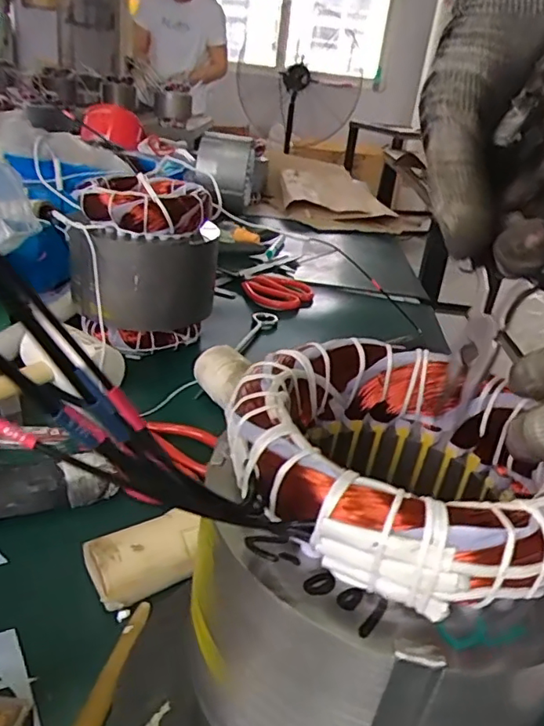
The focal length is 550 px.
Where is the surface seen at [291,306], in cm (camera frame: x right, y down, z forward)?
(2.7, -7.5, 73.9)

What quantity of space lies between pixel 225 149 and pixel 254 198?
19.4 cm

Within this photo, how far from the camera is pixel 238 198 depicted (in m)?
1.158

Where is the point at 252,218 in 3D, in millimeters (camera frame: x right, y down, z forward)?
(-41, -312, 1189)

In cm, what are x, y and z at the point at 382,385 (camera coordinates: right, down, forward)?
(5.2, 1.0, 25.8)

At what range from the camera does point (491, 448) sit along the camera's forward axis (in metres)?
0.237

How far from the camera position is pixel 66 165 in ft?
2.991

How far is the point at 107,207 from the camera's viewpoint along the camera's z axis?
50.9 cm

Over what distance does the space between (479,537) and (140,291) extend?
43.8 centimetres

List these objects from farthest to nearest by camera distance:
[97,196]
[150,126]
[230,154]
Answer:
[150,126] > [230,154] > [97,196]

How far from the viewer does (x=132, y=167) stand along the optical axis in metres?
1.044

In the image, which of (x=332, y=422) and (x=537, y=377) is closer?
(x=537, y=377)

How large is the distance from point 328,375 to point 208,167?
936 millimetres

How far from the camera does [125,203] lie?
0.498 m

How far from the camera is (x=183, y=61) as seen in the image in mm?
2355

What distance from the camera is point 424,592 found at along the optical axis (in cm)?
15.4

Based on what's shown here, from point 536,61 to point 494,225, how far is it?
62 mm

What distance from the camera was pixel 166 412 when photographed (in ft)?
1.608

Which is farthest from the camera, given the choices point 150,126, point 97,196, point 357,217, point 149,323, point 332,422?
point 150,126

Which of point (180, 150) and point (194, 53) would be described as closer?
point (180, 150)

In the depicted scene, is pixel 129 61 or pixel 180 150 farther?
pixel 129 61

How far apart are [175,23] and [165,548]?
2.455m

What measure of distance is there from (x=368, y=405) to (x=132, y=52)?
239.0 centimetres
